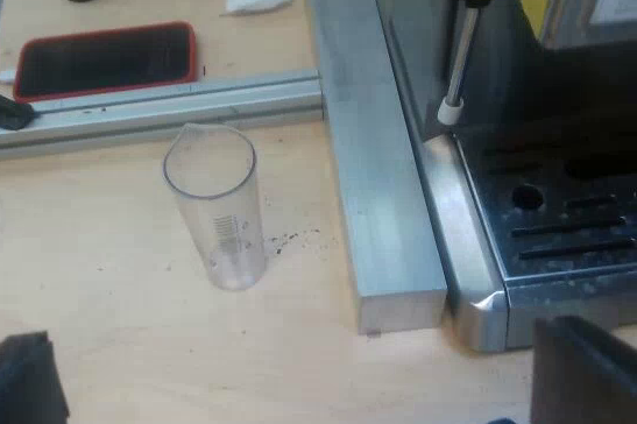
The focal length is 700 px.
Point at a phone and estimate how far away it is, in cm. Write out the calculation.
Pixel: (107, 59)
Endpoints: (15, 72), (196, 50)
Apparent size = √((196 − 15)² + (72 − 50)²) = 182 px
Actual size ≈ 15.2 cm
Distance = focal length × actual size ÷ apparent size = 700 × 15.2 ÷ 182 = 58.5 cm
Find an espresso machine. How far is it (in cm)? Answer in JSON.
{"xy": [544, 209], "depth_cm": 42.1}
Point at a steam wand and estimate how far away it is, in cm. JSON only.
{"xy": [459, 46], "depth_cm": 38.8}
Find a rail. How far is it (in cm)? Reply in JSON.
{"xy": [125, 113], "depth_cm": 53.8}
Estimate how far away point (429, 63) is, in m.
0.471
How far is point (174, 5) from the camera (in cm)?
64.9
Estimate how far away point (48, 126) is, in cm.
53.8
